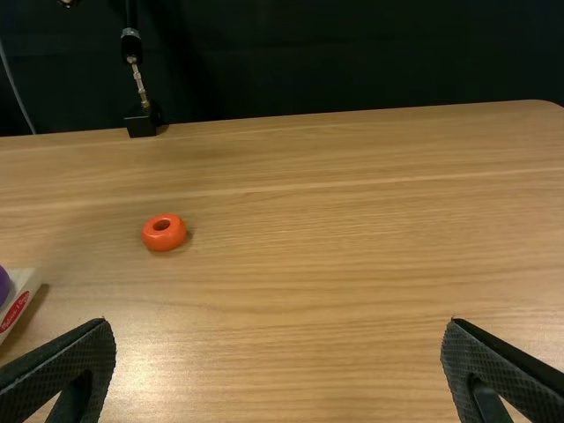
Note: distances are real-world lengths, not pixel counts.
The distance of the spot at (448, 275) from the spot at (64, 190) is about 464 mm.
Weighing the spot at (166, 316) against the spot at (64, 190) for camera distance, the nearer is the spot at (166, 316).
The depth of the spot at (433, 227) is 340 mm.
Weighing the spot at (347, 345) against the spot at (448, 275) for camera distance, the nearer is the spot at (347, 345).
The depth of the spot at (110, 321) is 276 mm.
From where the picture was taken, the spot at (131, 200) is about 420 mm away.
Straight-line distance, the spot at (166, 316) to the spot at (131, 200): 196 mm.
